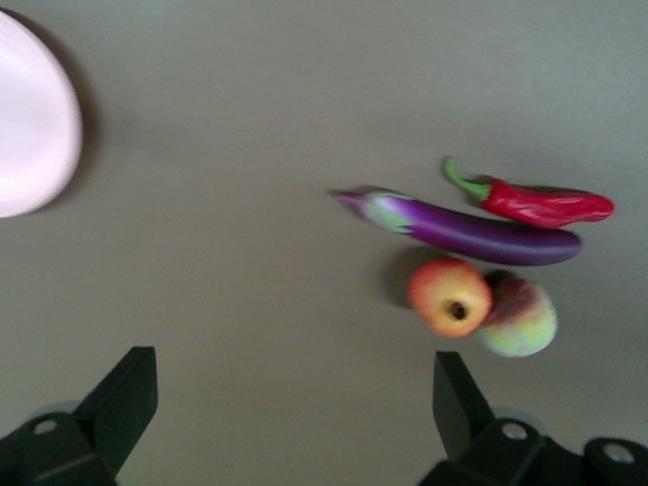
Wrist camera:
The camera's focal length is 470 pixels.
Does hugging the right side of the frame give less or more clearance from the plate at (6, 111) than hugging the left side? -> More.
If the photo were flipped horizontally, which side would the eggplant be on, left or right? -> Left.
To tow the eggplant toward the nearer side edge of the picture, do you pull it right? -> Yes.
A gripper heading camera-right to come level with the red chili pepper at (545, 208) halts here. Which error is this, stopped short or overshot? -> Stopped short.
